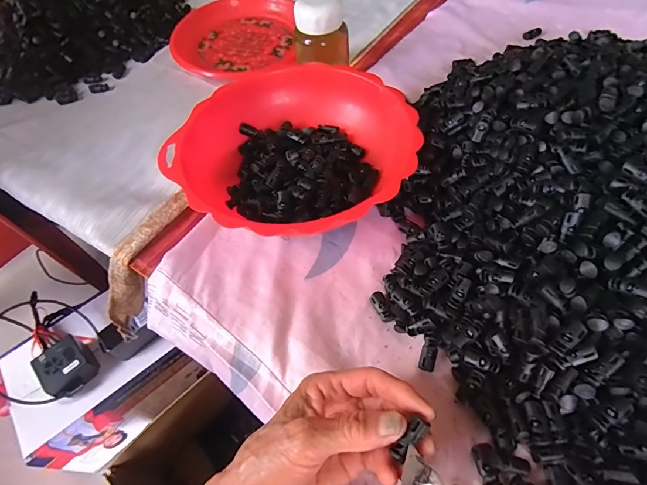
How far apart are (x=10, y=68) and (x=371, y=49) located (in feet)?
1.828

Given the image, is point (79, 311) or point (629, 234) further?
point (79, 311)

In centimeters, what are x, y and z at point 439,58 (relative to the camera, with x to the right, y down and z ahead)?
(17.3, -27.6, 55.5)

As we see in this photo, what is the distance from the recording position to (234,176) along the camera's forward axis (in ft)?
1.409

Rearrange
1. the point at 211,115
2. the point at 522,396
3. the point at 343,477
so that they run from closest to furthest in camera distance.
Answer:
1. the point at 343,477
2. the point at 522,396
3. the point at 211,115

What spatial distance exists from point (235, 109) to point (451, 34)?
37.7cm

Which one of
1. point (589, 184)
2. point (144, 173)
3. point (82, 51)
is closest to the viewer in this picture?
point (589, 184)

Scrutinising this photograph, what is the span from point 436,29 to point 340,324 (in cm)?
51.4

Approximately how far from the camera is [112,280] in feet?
1.386

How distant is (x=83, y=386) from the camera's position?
64.6cm

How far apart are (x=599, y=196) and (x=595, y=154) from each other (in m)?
0.039

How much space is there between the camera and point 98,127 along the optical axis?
52.2cm

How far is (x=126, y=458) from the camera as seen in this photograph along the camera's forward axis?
580 mm

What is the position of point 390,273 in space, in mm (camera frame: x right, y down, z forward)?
(65, 30, 357)

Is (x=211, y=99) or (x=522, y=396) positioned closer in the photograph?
(x=522, y=396)

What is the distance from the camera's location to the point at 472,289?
312 millimetres

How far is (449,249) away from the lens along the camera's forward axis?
34.4 cm

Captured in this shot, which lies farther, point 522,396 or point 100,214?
point 100,214

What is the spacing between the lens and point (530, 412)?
0.262 metres

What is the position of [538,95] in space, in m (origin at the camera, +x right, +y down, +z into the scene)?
(0.210, -0.144, 0.363)

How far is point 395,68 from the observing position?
54.2 centimetres

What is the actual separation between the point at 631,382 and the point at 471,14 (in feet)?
1.947

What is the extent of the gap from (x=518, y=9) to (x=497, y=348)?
0.600 m
